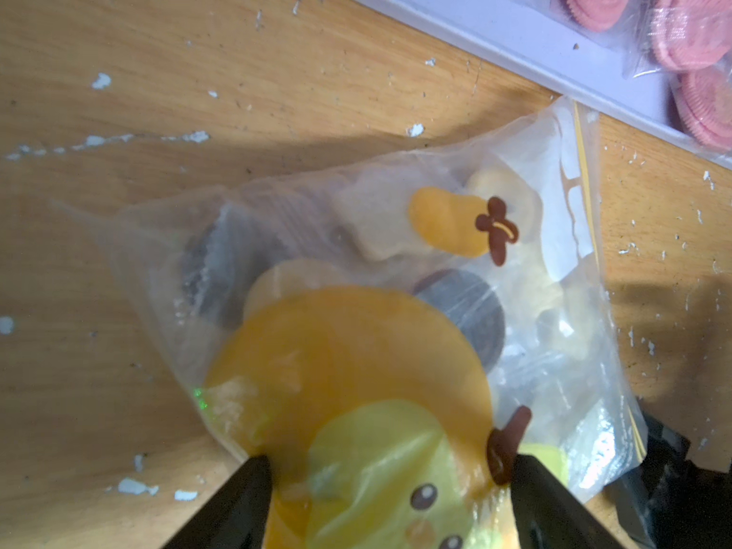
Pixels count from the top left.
Right now, the lilac tray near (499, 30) is 162 millimeters from the gripper tips.
